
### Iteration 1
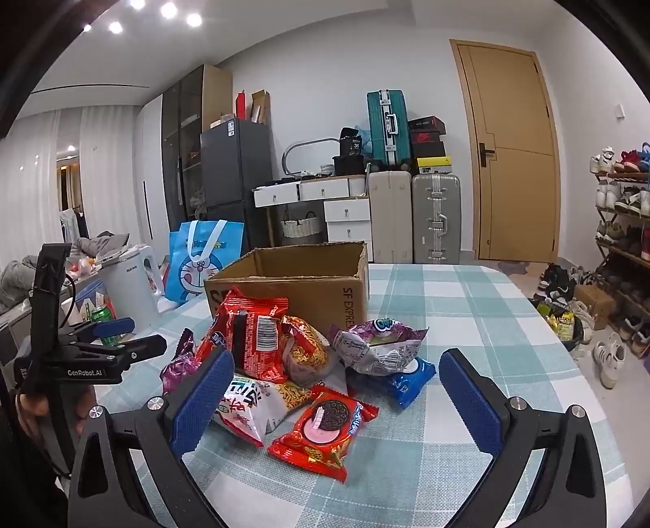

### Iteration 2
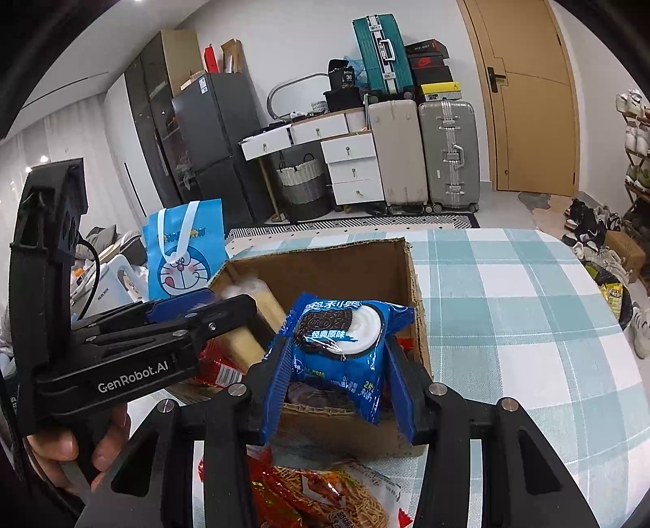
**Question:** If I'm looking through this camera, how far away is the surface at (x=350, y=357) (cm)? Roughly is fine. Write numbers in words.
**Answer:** Ten centimetres.

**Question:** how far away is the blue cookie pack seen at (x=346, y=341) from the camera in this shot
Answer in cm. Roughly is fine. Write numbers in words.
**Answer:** Ten centimetres.

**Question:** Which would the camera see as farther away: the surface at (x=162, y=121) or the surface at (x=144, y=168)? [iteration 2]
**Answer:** The surface at (x=144, y=168).

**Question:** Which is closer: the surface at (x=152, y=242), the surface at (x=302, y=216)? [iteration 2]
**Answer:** The surface at (x=152, y=242).

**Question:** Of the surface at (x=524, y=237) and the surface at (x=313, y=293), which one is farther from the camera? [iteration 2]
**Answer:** The surface at (x=524, y=237).

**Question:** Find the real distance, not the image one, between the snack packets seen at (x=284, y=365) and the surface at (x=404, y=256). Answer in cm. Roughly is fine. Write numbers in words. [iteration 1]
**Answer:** One hundred seventy-seven centimetres.

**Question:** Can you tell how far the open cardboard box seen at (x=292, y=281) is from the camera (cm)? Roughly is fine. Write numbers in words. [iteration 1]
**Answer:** Twenty-six centimetres.

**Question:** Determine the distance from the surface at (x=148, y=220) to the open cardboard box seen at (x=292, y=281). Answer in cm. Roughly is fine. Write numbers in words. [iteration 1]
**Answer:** Three hundred sixty-five centimetres.

